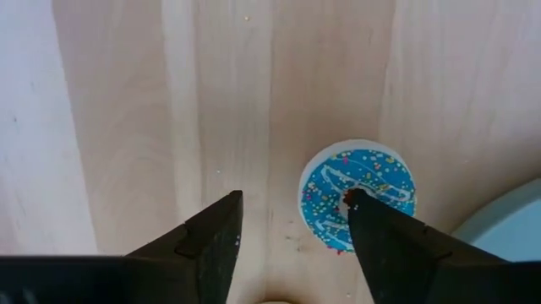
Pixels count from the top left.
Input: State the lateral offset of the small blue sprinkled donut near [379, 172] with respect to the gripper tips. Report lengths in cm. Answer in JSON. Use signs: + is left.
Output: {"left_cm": -3.0}
